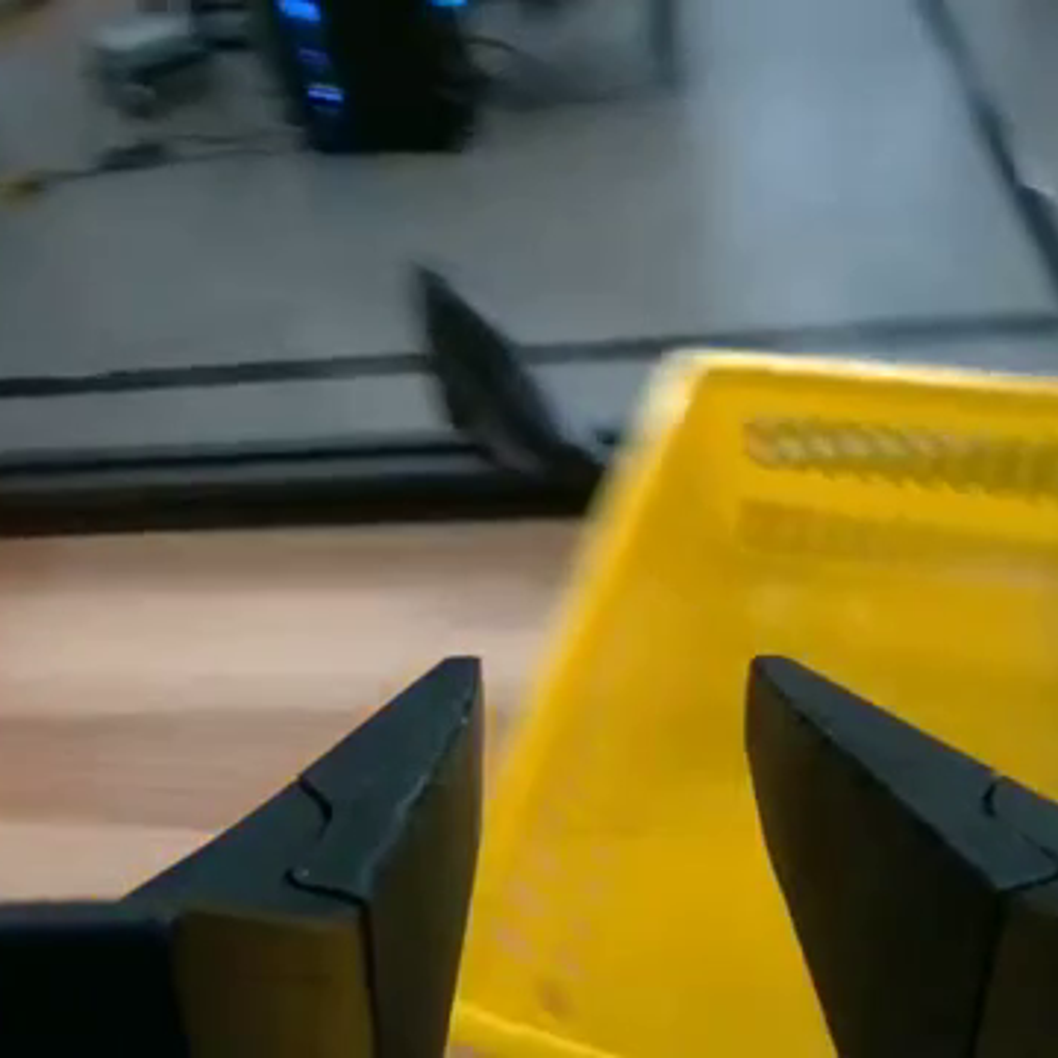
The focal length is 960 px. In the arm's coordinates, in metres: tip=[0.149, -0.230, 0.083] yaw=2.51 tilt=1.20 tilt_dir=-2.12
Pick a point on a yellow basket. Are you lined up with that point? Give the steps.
Yellow basket: pixel (918, 677)
Spot straight below the gripper: (702, 1011)
Error right in the image ~ 0.056 m
Error up in the image ~ 0.069 m
Image right, in the arm's axes = (cos(yaw), sin(yaw)) = (cos(2.51), sin(2.51)) = (-0.807, 0.590)
Image up, in the arm's axes = (-sin(yaw), cos(yaw)) = (-0.590, -0.807)
Move = error right * image right + error up * image up = 0.056 * (-0.807, 0.590) + 0.069 * (-0.590, -0.807) = (-0.086, -0.023) m
New position = tip + move = (0.149, -0.230) + (-0.086, -0.023) = (0.063, -0.253) m
Length of the move = sqrt((-0.086)**2 + (-0.023)**2) = 0.089 m
Lined up (within 0.02 m)? 0.089 >= 0.02, so no
